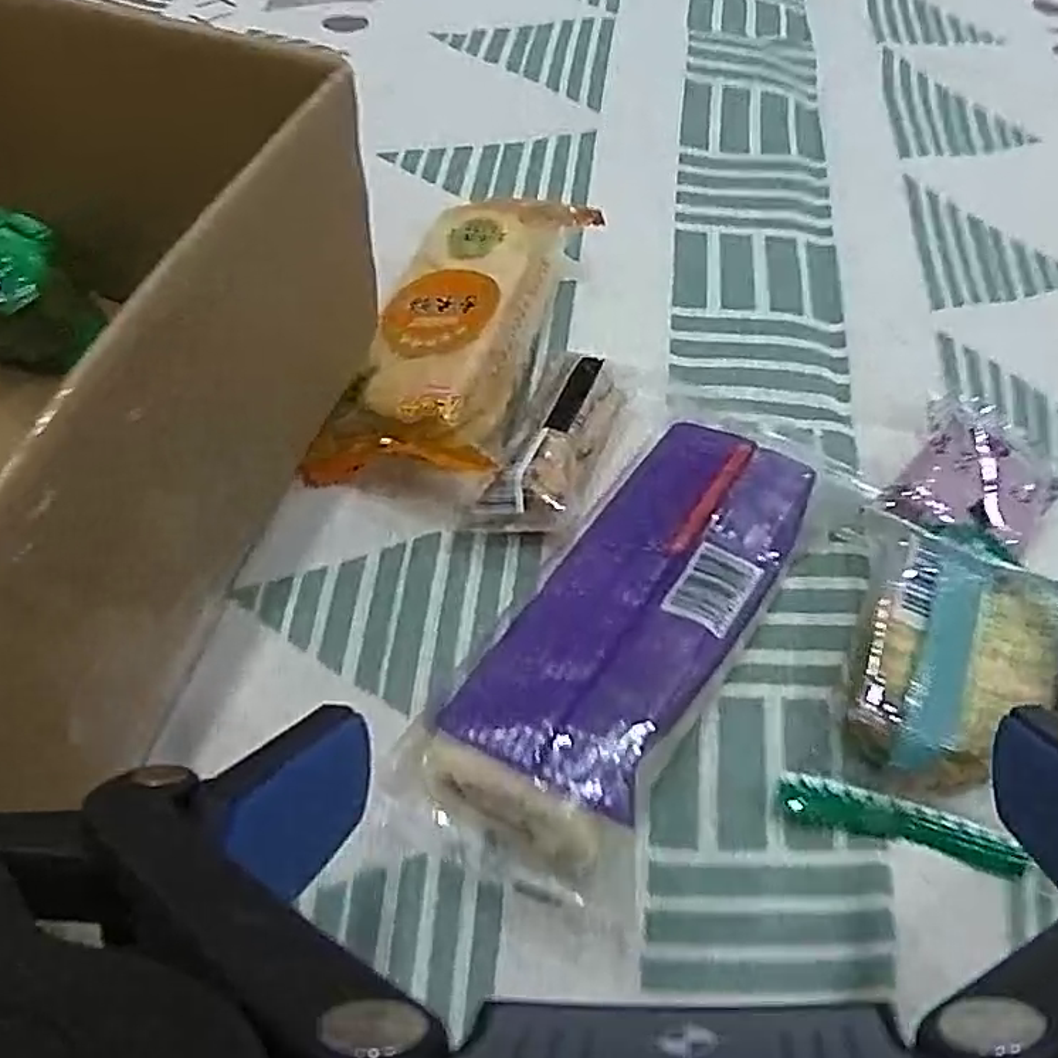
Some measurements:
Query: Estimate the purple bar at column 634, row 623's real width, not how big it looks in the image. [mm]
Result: About 42 millimetres.
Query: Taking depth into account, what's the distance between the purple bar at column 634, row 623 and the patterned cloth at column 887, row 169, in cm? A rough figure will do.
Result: Somewhere around 23 centimetres.
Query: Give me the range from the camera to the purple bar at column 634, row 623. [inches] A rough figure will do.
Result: I'd estimate 9 inches.
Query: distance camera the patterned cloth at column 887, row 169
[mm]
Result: Somewhere near 382 millimetres.
